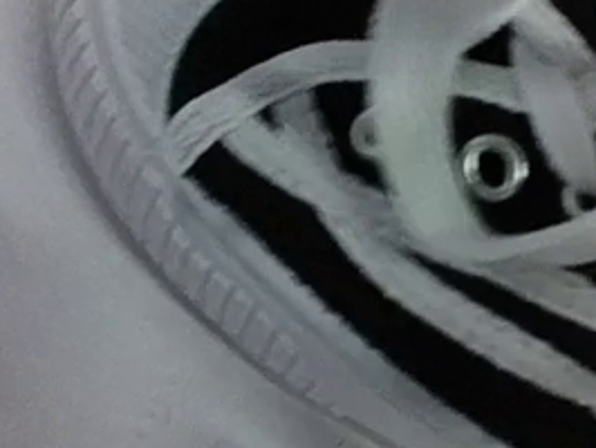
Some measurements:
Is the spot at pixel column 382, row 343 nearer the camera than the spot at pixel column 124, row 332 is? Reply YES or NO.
YES.
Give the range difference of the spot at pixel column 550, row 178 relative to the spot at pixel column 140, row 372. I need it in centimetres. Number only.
-4
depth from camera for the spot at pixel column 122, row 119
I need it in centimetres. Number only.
11
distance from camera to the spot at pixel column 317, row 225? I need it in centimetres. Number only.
10
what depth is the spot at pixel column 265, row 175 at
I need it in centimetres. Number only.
11
